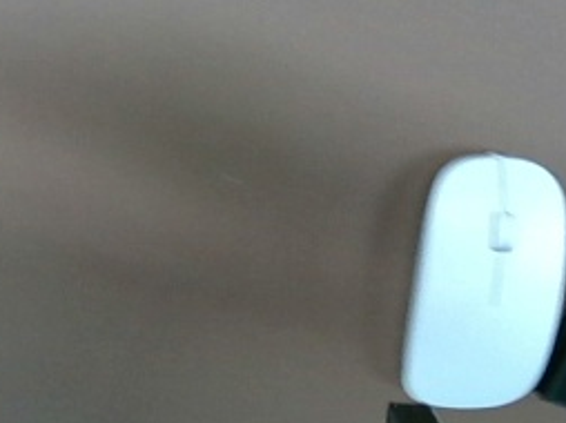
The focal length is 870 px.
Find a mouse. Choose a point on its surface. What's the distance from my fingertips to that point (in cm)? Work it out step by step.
Where the fingertips would meet: at (133, 422), depth ≈ 16.4 cm
Mouse: at (482, 281), depth ≈ 34.6 cm
Forward = object depth - fingertip depth = 34.6 - 16.4 = 18.2 cm
Right of the fingertips ≈ 12.9 cm
Down from the fingertips ≈ 1.2 cm
Straight-line distance = √(forward² + right² + down²) = √(18.2² + 12.9² + 1.2²) = 22.3 cm
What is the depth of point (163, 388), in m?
0.380
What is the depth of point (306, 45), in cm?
34.4
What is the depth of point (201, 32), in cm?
34.1
